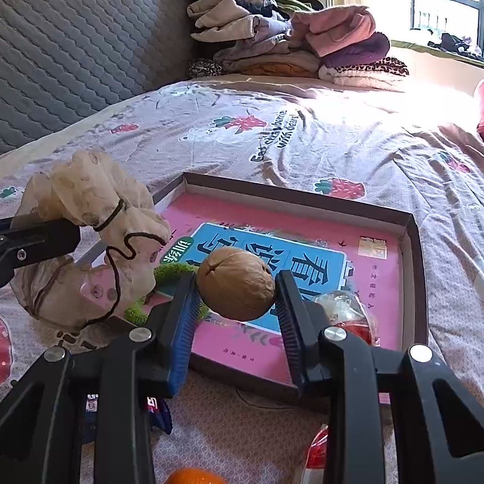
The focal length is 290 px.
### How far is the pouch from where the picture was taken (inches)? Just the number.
5.0

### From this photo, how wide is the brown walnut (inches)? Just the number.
1.2

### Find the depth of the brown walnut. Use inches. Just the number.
4.0

